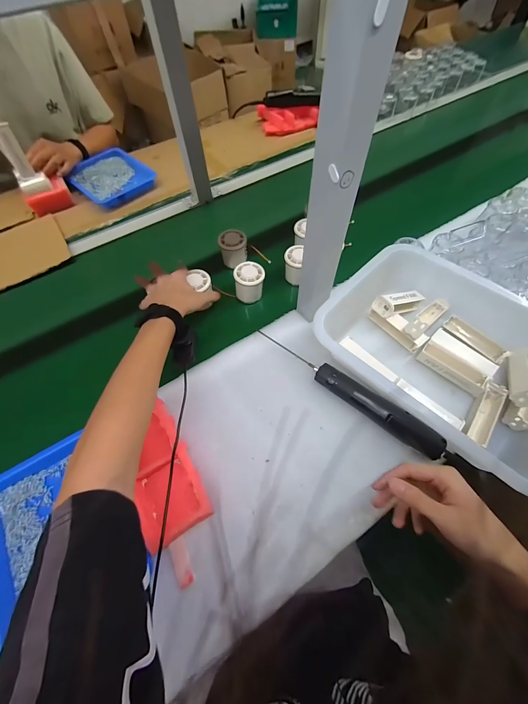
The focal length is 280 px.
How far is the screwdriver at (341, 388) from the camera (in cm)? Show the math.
Edge pixels: (260, 331), (446, 455)
Physical size across the line of sight ≈ 34.5 cm
Size in the image = sqrt((446 - 260)^2 + (455 - 331)^2) = 224 px
Distance = focal length * physical size / size in the image = 280 * 34.5 / 224 = 43.1 cm
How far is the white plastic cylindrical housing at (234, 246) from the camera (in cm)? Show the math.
Edge pixels: (231, 229), (231, 269)
Physical size across the line of sight ≈ 8.6 cm
Size in the image = 269 - 229 = 40 px
Distance = focal length * physical size / size in the image = 280 * 8.6 / 40 = 60.2 cm
